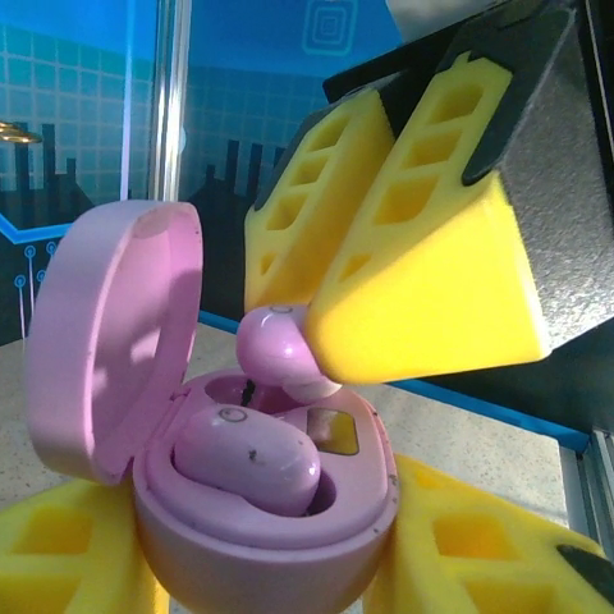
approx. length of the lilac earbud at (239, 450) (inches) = 0.8
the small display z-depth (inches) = 3.3
